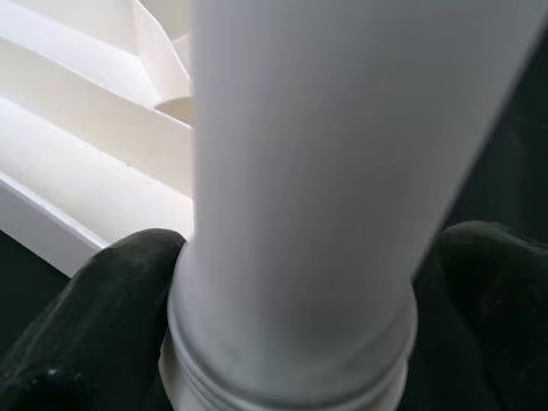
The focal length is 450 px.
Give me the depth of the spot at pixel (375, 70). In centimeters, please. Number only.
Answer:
4.9
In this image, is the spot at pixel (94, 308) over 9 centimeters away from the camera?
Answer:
No.
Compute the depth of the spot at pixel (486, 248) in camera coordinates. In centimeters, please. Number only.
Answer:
7.6
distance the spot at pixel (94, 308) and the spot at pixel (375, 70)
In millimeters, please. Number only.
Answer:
50
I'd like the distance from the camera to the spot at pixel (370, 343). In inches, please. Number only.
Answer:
2.5
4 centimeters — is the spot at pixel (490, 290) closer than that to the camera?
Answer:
No.
